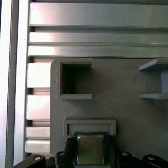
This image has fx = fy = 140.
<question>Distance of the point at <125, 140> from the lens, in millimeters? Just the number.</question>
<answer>164</answer>
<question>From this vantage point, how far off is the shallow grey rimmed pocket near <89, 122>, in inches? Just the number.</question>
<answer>6.1</answer>
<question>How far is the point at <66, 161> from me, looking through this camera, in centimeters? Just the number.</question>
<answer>9.5</answer>
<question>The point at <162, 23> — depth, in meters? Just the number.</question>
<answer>0.181</answer>
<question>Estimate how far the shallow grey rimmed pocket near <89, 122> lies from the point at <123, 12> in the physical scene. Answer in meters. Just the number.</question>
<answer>0.147</answer>
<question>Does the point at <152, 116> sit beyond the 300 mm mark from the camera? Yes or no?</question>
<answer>no</answer>
